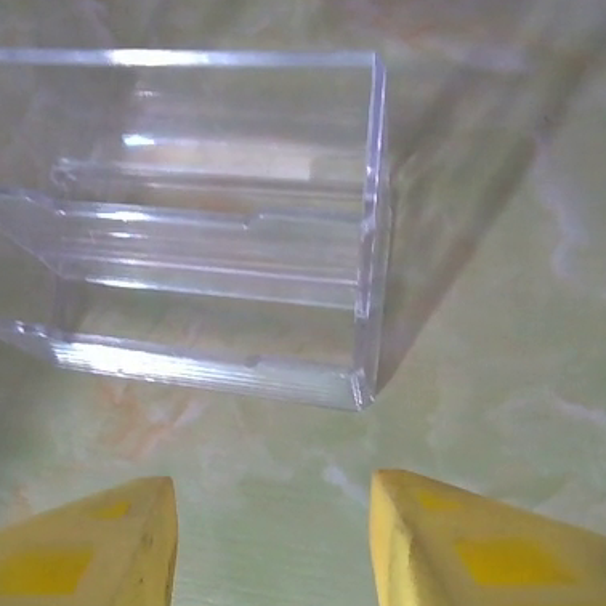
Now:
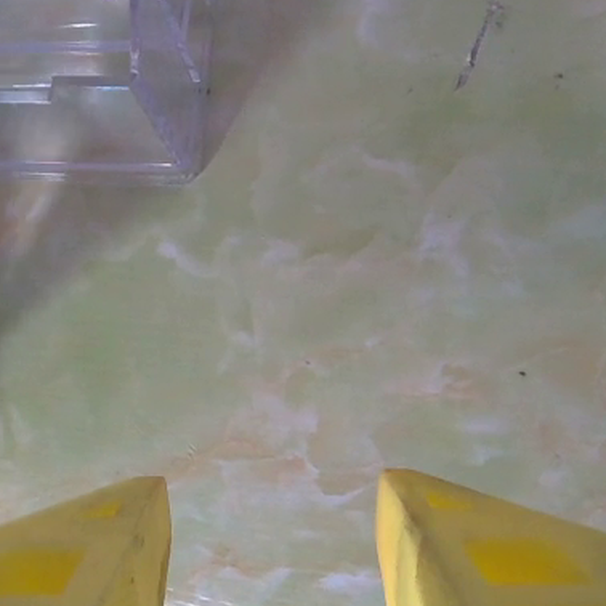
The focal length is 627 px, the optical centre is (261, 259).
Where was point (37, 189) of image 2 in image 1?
[187, 396]
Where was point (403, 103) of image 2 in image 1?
[601, 346]
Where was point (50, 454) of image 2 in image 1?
out of view
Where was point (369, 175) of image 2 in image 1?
[561, 420]
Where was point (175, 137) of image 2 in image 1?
[347, 361]
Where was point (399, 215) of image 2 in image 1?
[594, 466]
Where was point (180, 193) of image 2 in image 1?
[349, 417]
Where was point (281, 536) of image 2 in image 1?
out of view
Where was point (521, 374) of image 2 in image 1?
out of view
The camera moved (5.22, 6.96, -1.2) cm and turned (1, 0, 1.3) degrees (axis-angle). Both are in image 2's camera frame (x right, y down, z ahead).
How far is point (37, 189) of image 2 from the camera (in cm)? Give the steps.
Match in image 1: (187, 396)
Lens distortion: small
Corrected for the turn = (187, 396) rotated by (-1, 0, -1.3) degrees = (190, 409)
Shift in y = 409 − 189 = 220 px
Pixels from centre = 409 − 259 = 150 px
Depth = (focal length × move down − pixels from centre × move ahead) / shift = (627 × 6.96 − 150 × (-1.2)) / 220 = (4363.92 − (-180)) / 220 = 4543.92 / 220 = 20.7 cm
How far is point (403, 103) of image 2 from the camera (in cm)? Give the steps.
Match in image 1: (601, 346)
Lens distortion: small
Corrected for the turn = (601, 346) rotated by (-1, 0, -1.3) degrees = (604, 349)
Shift in y = 349 − 103 = 246 px
Pixels from centre = 349 − 259 = 90 px
Depth = (focal length × move down − pixels from centre × move ahead) / shift = (627 × 6.96 − 90 × (-1.2)) / 246 = (4363.92 − (-108)) / 246 = 4471.92 / 246 = 18.2 cm
